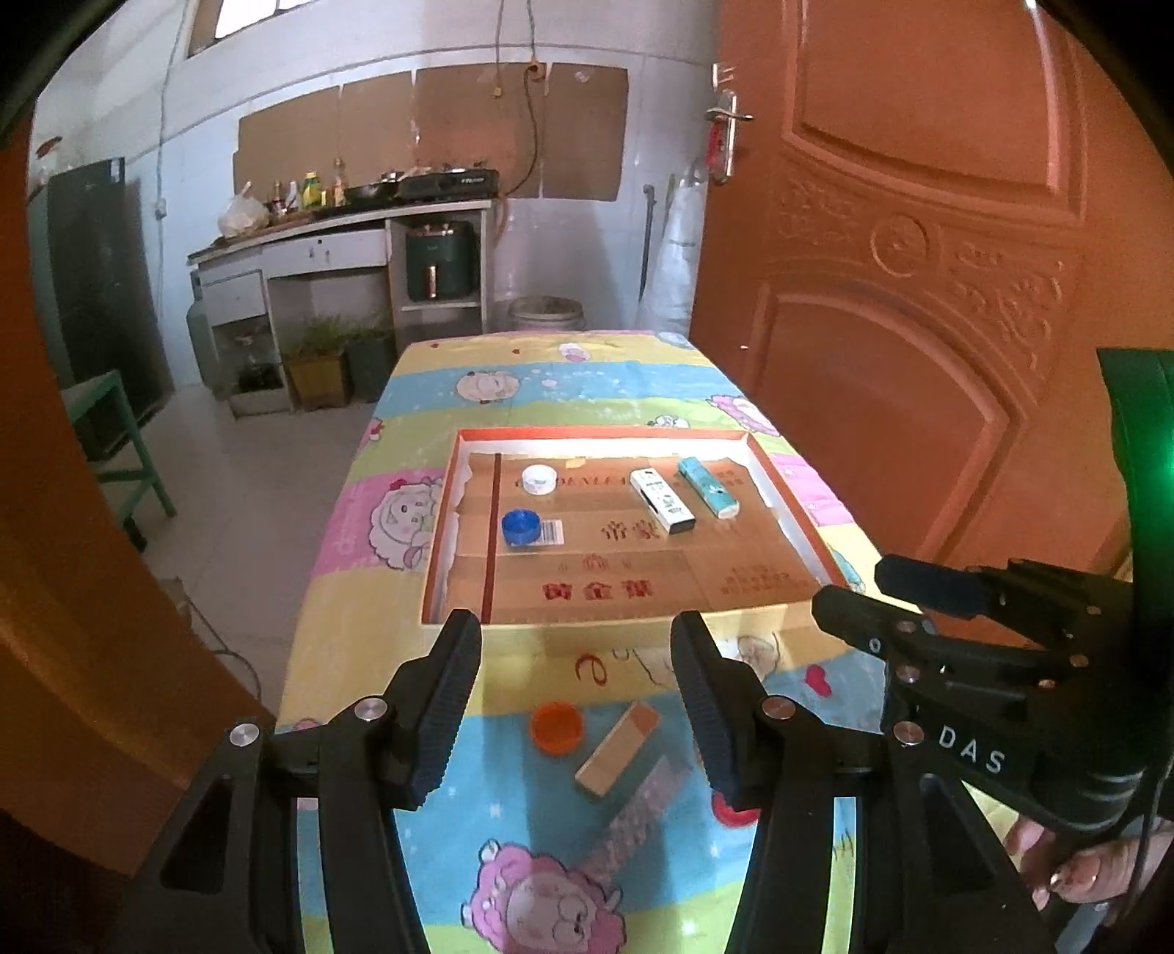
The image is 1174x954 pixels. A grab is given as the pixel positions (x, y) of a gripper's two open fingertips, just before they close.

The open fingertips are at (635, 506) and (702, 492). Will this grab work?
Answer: No

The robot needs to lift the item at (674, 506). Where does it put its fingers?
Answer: [[622, 511], [689, 494]]

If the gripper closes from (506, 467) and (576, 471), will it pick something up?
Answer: No

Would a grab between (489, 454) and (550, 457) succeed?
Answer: No

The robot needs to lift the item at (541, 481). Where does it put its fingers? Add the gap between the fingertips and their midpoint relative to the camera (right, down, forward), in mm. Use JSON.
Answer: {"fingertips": [[511, 485], [568, 485]], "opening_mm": 52, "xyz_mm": [-37, -15, 412]}

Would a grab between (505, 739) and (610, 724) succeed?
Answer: No

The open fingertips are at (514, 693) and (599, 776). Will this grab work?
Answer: No

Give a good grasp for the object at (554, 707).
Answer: [[513, 747], [598, 714]]

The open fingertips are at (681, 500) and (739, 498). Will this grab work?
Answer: Yes

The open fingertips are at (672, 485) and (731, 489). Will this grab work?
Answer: Yes

